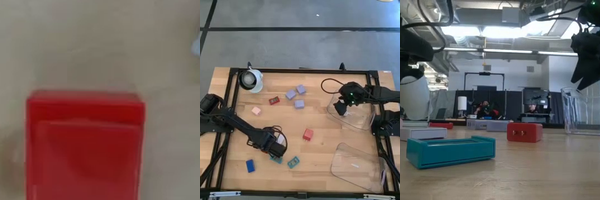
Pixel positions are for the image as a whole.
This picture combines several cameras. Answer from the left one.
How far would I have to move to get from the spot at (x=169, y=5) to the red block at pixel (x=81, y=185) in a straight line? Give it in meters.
approx. 0.060m
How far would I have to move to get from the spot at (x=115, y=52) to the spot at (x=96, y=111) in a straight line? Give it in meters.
approx. 0.030m
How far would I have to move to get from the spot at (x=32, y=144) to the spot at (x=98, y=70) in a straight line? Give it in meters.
approx. 0.036m
